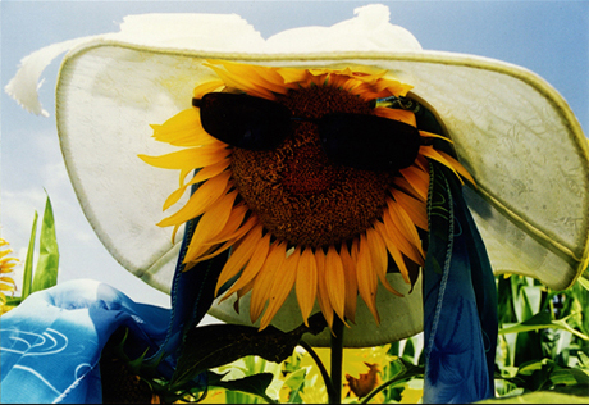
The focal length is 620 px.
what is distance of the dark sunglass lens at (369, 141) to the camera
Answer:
about 0.36 metres
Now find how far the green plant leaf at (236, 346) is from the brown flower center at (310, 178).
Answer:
about 0.12 metres
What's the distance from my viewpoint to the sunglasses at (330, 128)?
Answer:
about 0.36 metres
